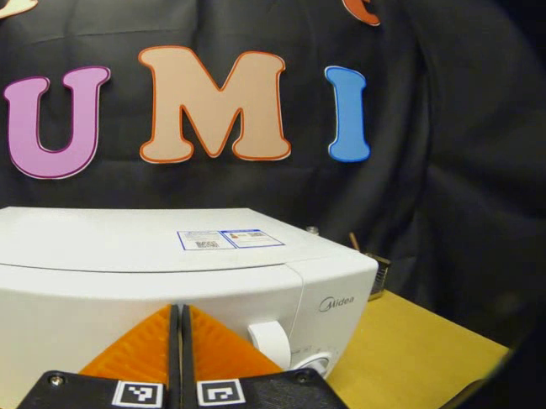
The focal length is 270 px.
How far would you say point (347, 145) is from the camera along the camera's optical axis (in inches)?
27.02

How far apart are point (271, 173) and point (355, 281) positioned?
469mm

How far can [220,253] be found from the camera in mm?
189

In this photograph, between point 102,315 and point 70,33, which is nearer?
point 102,315

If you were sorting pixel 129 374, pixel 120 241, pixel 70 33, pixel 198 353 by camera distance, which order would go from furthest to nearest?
1. pixel 70 33
2. pixel 120 241
3. pixel 198 353
4. pixel 129 374

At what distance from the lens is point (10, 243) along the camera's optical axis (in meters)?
0.13

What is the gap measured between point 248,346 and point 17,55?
2.751 feet

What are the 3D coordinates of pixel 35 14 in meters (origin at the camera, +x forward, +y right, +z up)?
(0.342, -0.581, 0.635)

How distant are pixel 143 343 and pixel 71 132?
1.908ft

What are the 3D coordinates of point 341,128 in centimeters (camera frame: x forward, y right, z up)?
(67.4, 19.4, 21.5)

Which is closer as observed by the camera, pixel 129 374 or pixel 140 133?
pixel 129 374

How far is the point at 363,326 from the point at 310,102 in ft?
1.89

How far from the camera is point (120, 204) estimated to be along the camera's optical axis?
0.51 m

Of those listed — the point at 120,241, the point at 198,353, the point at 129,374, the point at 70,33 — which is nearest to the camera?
the point at 129,374

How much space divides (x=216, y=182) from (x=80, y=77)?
1.396ft

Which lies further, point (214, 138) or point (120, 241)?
point (214, 138)

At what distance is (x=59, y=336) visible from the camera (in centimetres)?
9.8

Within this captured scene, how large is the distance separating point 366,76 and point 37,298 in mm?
879

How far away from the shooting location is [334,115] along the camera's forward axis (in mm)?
666

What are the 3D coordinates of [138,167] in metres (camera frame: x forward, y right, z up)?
(0.507, -0.279, 0.090)

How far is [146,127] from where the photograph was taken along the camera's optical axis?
0.50 metres

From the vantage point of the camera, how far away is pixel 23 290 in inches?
3.42

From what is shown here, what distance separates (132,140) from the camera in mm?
492
